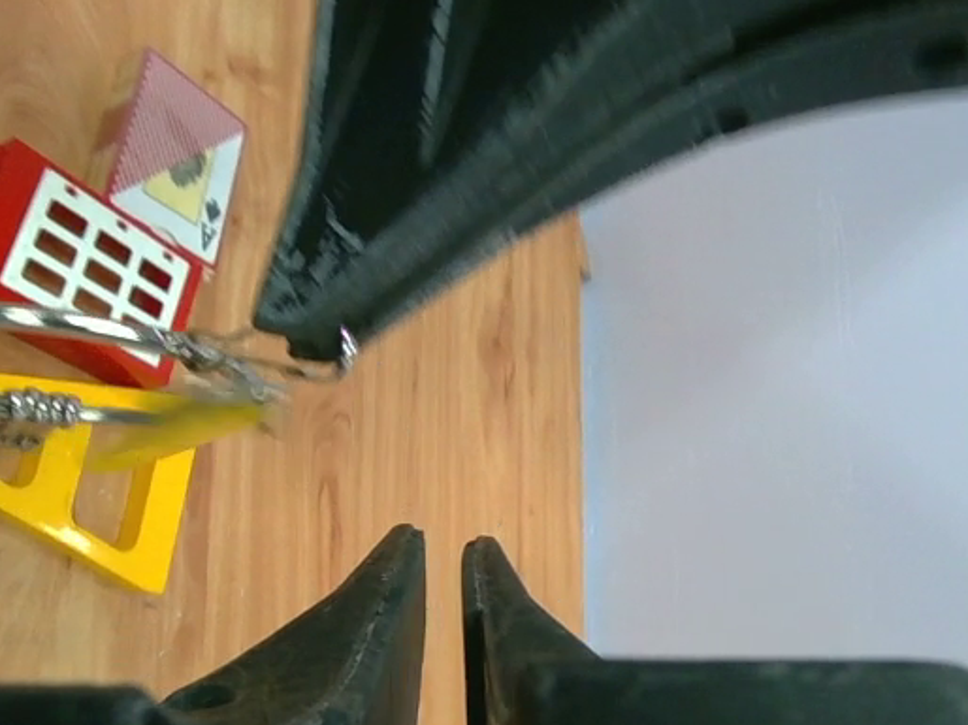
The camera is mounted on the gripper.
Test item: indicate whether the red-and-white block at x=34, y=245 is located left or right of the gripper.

Looks like left.

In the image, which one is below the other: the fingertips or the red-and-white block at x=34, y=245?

In the image, the fingertips are below the red-and-white block at x=34, y=245.

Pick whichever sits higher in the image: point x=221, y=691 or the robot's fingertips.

In the image, the robot's fingertips appear higher than point x=221, y=691.

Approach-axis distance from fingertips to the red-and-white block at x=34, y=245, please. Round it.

7 inches forward.

